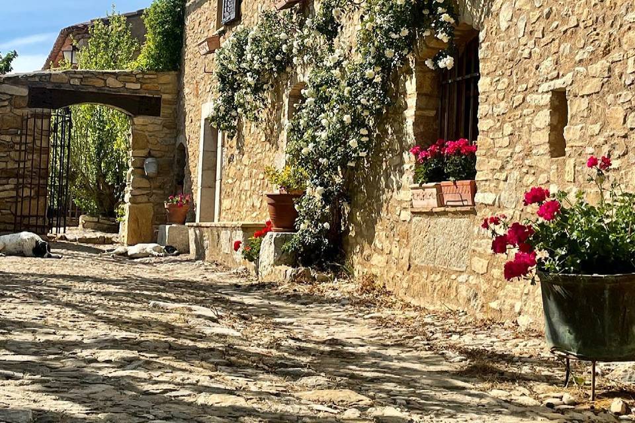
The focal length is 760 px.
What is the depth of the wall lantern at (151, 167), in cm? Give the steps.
Opposite edges: (150, 157), (150, 177)
Actual size: about 38.3 cm
Size in pixels = 177 - 157 = 20 px
Depth = focal length * actual size / size in pixels = 760 * 38.3 / 20 = 1455.4 cm
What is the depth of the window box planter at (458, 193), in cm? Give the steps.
Opposite edges: (441, 191), (475, 191)
Actual size: about 26.1 cm
Size in pixels = 475 - 441 = 34 px
Depth = focal length * actual size / size in pixels = 760 * 26.1 / 34 = 583.4 cm
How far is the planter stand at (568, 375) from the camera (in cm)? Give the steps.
Opposite edges: (551, 350), (594, 401)
Actual size: about 30.5 cm
Size in pixels = sqrt((594 - 551)^2 + (401 - 350)^2) = 67 px
Depth = focal length * actual size / size in pixels = 760 * 30.5 / 67 = 346.0 cm
